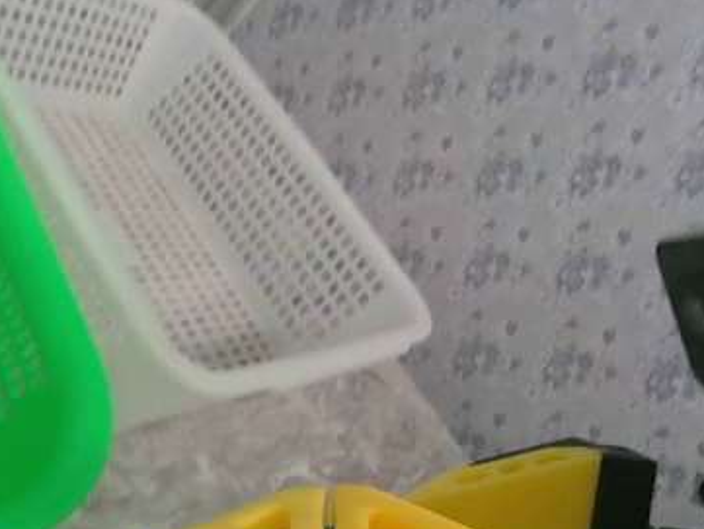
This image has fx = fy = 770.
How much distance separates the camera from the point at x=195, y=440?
The point at x=195, y=440 sits about 45.6 cm away.
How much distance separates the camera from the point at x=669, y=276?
The point at x=669, y=276 sits about 20.1 cm away.
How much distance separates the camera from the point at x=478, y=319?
The point at x=478, y=319 sits about 73.2 cm away.
